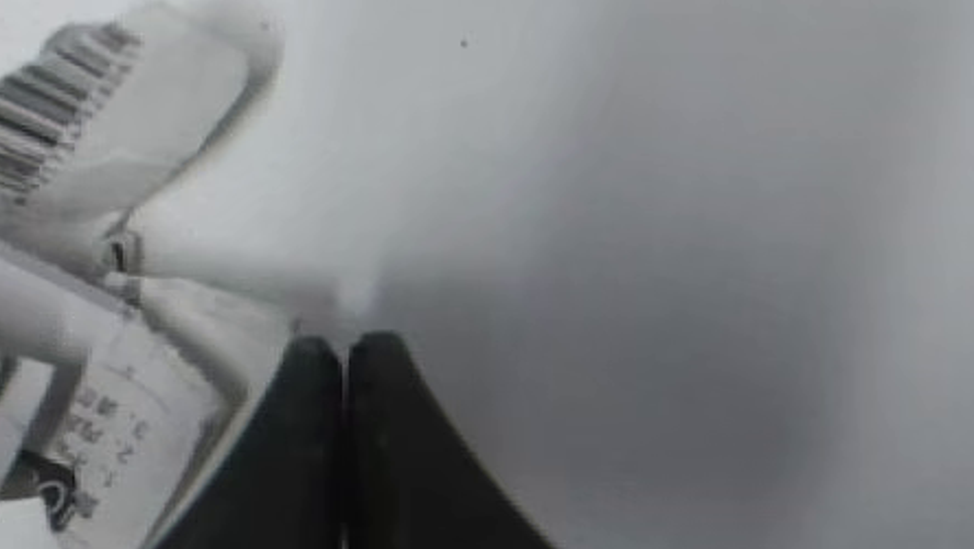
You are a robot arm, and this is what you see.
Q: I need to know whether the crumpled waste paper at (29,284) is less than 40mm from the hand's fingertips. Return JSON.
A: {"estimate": false}
